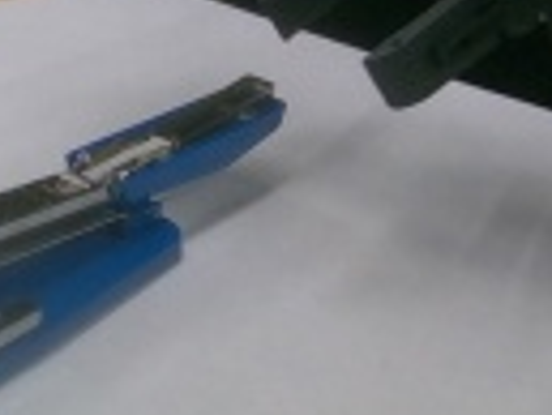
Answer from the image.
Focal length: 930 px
Query: Can you tell if the surface at column 528, row 70 is closer to the camera than the surface at column 104, row 352?
Result: No.
Query: Work out how far the surface at column 395, row 220 is from the camera's viewpoint. A rough figure will do. Spell it out.
Result: Forty centimetres.
Query: What depth would a depth sensor at the camera report for the surface at column 134, row 49? A rough figure will do. Spell it out.
Result: Fifty-one centimetres.
